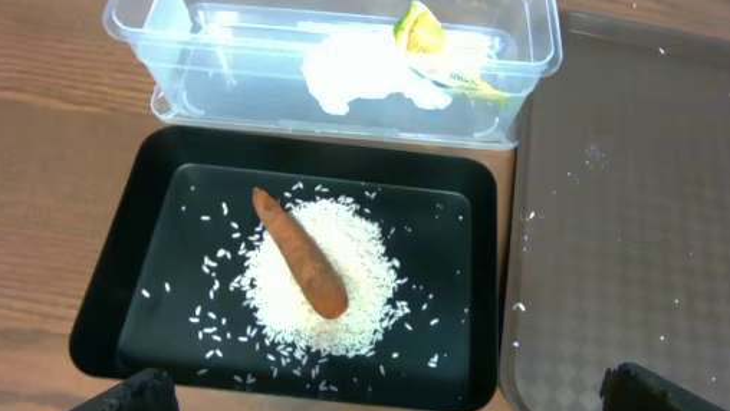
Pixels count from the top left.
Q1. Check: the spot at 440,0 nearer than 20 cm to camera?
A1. No.

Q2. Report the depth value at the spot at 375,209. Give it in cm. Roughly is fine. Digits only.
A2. 38

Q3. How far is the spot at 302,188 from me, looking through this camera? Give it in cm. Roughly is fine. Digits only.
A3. 39

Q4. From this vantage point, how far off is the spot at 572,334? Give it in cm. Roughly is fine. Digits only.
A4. 34

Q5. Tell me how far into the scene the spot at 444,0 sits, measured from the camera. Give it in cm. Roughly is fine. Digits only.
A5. 42

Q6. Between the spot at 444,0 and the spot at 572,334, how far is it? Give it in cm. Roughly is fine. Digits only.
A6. 30

